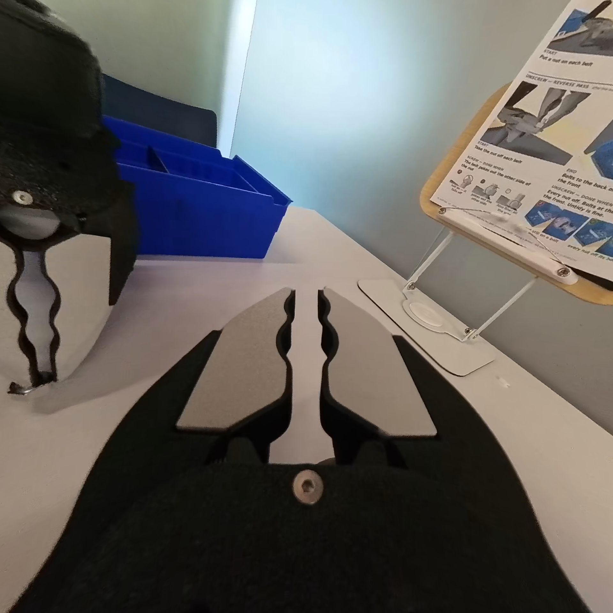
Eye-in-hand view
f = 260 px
<question>Where along the depth axis is the spot at (383, 64), counting from the camera?
a) 34.3 centimeters
b) 59.3 centimeters
c) 102.6 centimeters</question>
<answer>b)</answer>
<question>How much farther away does the spot at (258, 63) sit than the spot at (336, 425)?
a) 666.3 centimeters
b) 339.1 centimeters
c) 87.8 centimeters
d) 172.6 centimeters</question>
<answer>c)</answer>
<question>What's the range from the camera to the spot at (9, 315)?
a) 12.6 centimeters
b) 28.4 centimeters
c) 42.7 centimeters
d) 18.9 centimeters</question>
<answer>a)</answer>
<question>Which is the far one, the spot at (1, 284) or the spot at (286, 237)?
a) the spot at (1, 284)
b) the spot at (286, 237)</question>
<answer>b)</answer>
<question>Estimate the distance that separates the spot at (258, 63) and the spot at (1, 284).
a) 192.2 centimeters
b) 121.6 centimeters</question>
<answer>b)</answer>
<question>Range to the spot at (191, 119)?
a) 95.4 centimeters
b) 46.5 centimeters</question>
<answer>a)</answer>
